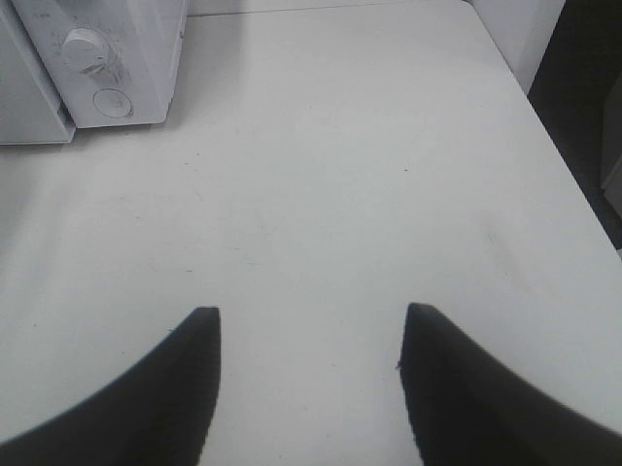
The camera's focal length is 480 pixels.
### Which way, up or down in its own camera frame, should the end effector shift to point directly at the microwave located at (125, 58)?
For pointing at the microwave, the required shift in the wrist image is up.

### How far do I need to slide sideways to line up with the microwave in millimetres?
The left/right displacement of the microwave relative to the tool tip is 163 mm left.

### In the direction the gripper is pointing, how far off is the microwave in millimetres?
The axial distance from the jaws to the microwave is 376 mm.

